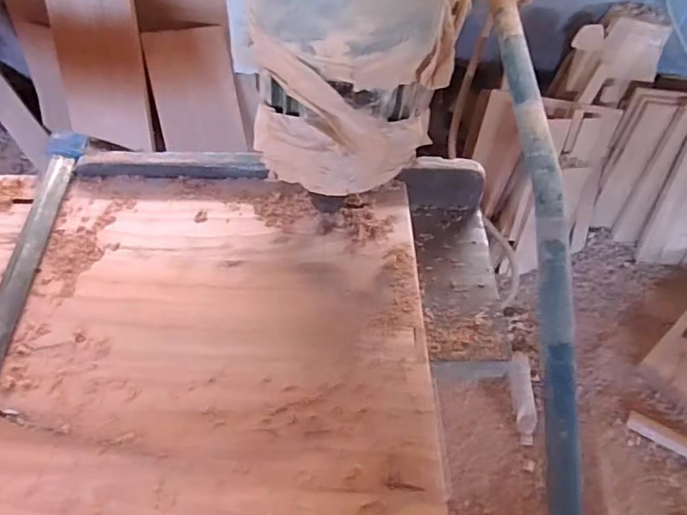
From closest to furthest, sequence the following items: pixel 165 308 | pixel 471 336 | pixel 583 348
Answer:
pixel 165 308 → pixel 471 336 → pixel 583 348

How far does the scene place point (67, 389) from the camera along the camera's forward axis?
0.511m

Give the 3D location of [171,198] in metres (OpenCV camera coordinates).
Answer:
(-0.209, -0.073, 0.639)

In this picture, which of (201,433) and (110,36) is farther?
(110,36)

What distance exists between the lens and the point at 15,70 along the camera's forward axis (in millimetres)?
1744

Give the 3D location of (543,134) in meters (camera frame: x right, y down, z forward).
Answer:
(0.181, -0.112, 0.472)

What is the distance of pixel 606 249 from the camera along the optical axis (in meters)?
1.639

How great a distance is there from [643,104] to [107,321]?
1387 mm

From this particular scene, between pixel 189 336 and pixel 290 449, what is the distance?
5.83 inches

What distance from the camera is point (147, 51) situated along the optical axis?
1.301 meters

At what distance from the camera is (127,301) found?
558mm

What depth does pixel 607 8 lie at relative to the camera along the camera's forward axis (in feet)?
4.285

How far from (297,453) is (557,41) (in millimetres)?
1356

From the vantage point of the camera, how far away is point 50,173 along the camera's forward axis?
63.5 cm

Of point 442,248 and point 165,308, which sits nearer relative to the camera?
point 165,308

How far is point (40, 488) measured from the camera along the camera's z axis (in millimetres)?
460

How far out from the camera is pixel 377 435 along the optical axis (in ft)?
1.660

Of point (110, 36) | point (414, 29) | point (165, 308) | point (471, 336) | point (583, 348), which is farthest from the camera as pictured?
point (583, 348)

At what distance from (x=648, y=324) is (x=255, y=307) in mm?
1415

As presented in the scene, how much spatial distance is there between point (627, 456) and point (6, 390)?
1.383m

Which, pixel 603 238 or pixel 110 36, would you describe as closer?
pixel 110 36

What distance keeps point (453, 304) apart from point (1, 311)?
48.7 cm

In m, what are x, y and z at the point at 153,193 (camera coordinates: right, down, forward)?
(-0.231, -0.079, 0.640)
